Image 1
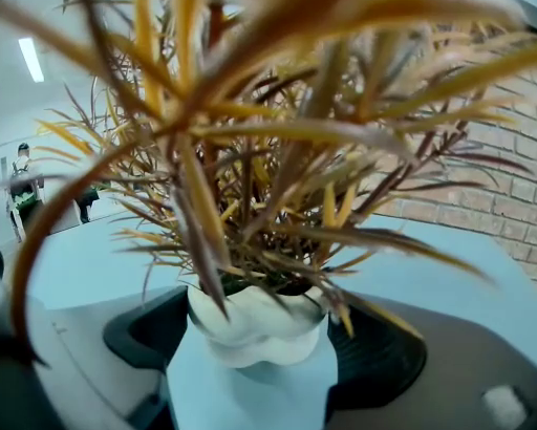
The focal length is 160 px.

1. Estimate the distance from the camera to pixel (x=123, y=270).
7.2 inches.
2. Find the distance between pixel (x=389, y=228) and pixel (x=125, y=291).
19.6 inches.
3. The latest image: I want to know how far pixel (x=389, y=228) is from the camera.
12.5 inches.
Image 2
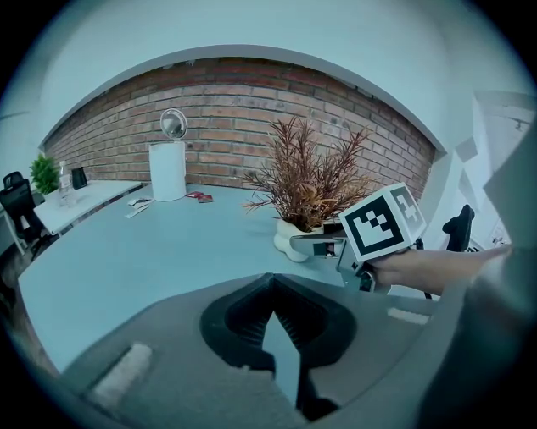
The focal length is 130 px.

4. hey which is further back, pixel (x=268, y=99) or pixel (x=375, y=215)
Pixel (x=268, y=99).
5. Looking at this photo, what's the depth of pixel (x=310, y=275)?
9.1 inches.
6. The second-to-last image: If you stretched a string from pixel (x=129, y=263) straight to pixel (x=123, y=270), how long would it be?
0.7 inches.
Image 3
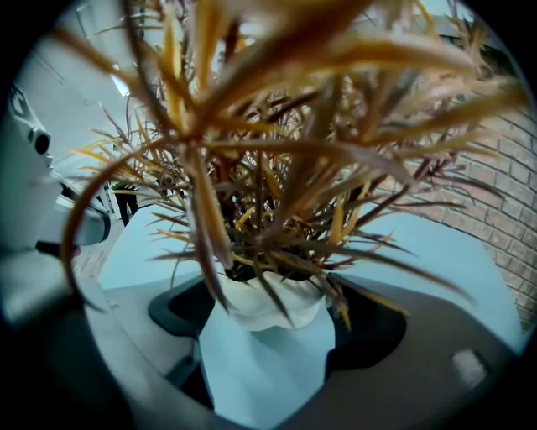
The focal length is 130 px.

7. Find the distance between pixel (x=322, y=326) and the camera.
4.4 inches.
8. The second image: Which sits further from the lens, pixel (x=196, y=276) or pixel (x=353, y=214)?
Pixel (x=196, y=276).
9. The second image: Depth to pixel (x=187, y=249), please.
9.6 inches.
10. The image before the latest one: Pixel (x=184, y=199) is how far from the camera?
17.6 inches.
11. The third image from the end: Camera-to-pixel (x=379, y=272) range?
7.5 inches.
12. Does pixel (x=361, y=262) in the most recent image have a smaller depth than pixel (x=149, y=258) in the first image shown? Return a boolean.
True
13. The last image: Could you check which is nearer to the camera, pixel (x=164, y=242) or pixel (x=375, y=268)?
Pixel (x=375, y=268).
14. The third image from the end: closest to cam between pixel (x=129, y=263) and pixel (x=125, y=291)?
Pixel (x=125, y=291).
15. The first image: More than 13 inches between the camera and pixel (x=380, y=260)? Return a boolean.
False
